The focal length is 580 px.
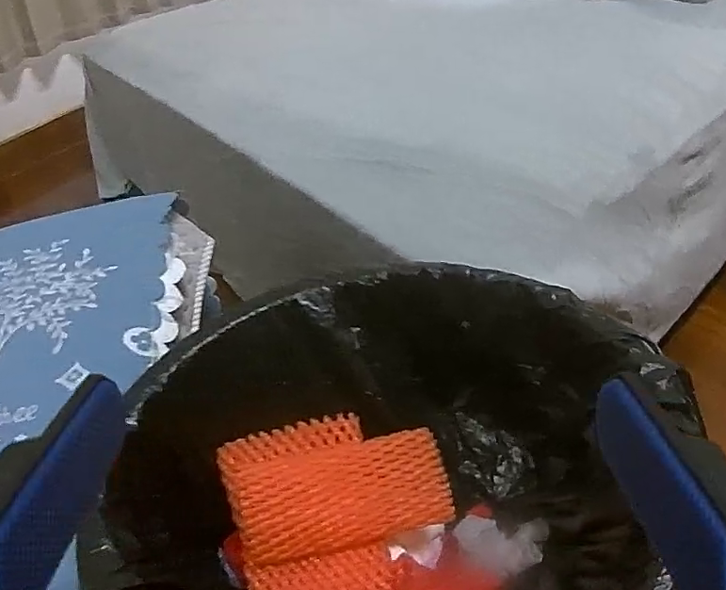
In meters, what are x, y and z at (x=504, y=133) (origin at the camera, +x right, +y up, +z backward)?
(0.171, 0.192, -0.663)

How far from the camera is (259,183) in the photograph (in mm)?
812

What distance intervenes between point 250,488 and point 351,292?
154 mm

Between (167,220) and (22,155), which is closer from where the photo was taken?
(167,220)

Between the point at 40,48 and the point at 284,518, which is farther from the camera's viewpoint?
the point at 40,48

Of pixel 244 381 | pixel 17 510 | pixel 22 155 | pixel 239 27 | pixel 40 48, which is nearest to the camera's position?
pixel 17 510

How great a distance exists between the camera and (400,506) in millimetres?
346

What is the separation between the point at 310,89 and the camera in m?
0.89

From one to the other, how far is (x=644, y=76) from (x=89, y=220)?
78.7 centimetres

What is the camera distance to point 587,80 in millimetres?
766

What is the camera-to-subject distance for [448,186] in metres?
0.61

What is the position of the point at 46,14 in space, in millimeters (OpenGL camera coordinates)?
(-1227, 1036, -1780)

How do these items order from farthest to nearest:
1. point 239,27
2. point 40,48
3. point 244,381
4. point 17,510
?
point 40,48 > point 239,27 > point 244,381 > point 17,510

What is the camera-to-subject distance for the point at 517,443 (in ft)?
1.37

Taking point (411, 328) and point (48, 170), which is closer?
point (411, 328)

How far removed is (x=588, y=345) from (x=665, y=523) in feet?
0.85

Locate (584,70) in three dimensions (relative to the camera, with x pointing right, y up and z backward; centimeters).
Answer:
(34.7, 34.1, -80.2)

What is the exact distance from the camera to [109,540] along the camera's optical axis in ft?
0.88

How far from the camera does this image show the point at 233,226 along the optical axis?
99.4 centimetres

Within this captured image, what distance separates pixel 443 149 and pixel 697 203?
16.13 inches

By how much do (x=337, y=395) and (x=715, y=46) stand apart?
0.94 meters

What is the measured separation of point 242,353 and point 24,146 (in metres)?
2.16

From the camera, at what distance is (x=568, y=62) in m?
0.84
